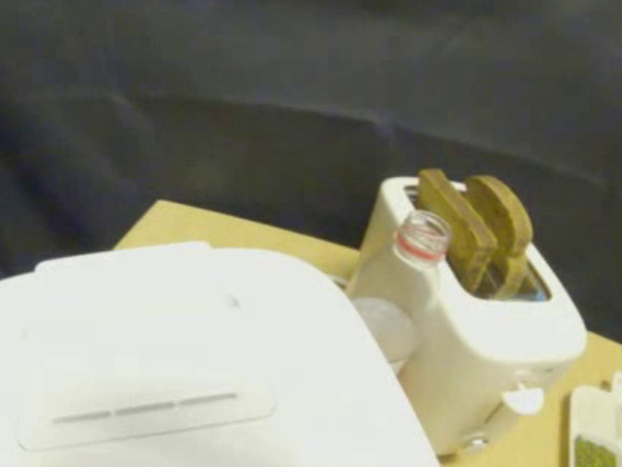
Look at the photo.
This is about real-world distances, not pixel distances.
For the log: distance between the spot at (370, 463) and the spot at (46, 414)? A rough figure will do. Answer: 0.14 meters.
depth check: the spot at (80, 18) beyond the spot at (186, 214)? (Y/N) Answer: N.
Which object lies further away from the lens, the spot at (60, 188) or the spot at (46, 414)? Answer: The spot at (60, 188).
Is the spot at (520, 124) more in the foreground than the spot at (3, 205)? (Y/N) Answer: Y.
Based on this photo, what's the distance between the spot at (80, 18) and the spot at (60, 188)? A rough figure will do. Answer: 0.23 meters.
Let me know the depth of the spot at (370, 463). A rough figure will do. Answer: 0.17 meters.
